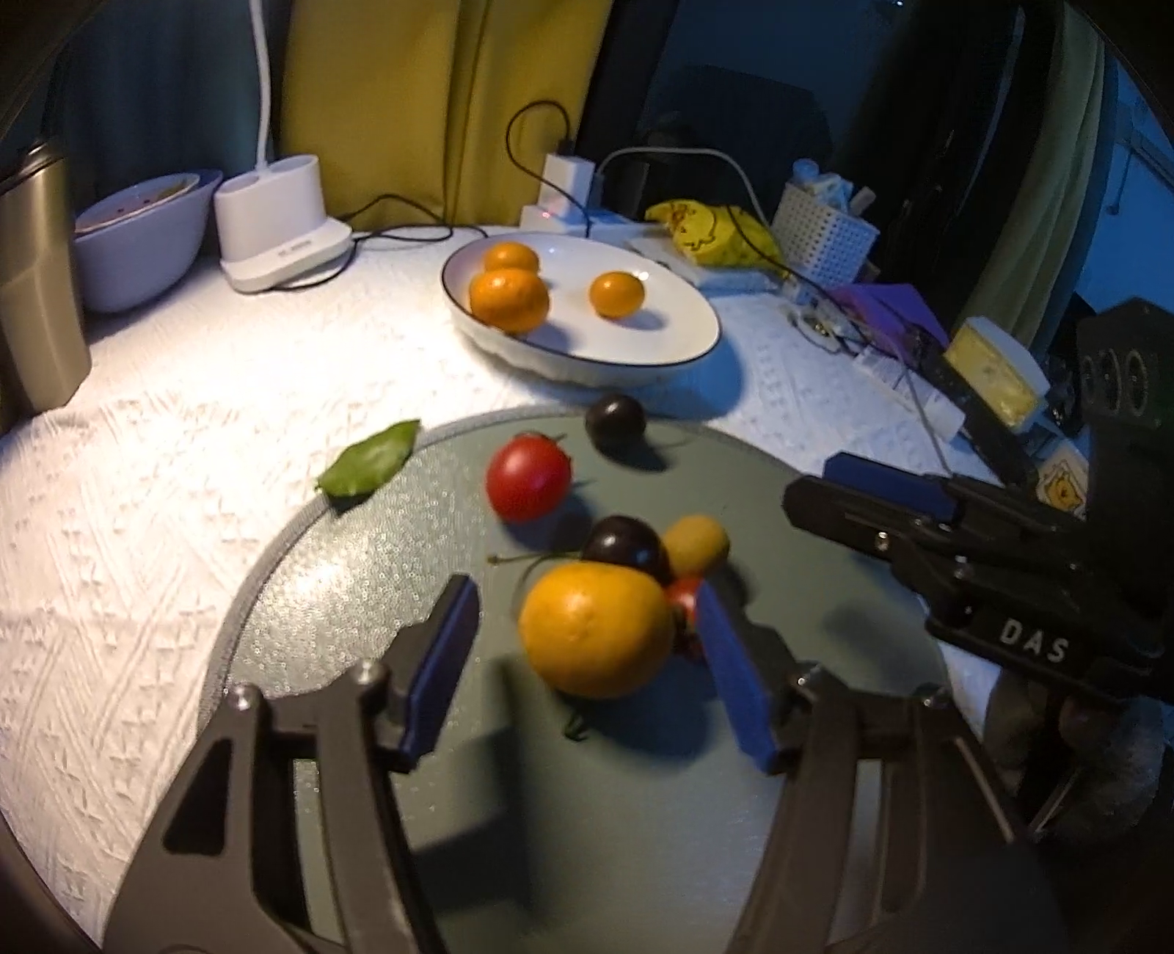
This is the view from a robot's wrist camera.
width of the tomato at 527,478? (Unit: metres) Digits only.
Answer: 0.033
Which is at less depth: the tomato at 527,478 or the white plate at 674,329?
Answer: tomato
dist the white plate at 674,329 to the green leaf at 376,459? (Unit: metres) Digits only.
Answer: 0.213
